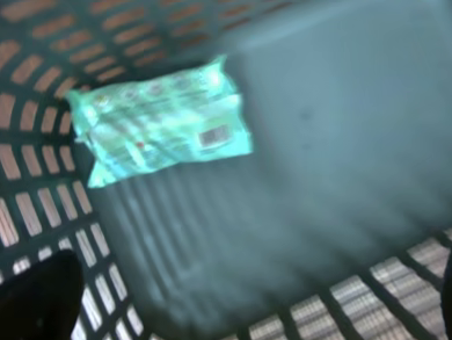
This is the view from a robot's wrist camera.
> How far should you strafe to line up with the basket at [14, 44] (m)? Use a full sentence.
The arm's lateral step to align the jaws with the basket is 0.131 metres to the left.
> Using the camera on the wrist, should the hand be nudged up or down to point right at the basket? Use a full sentence.
In my own camera frame, to point at the basket I have to go up.
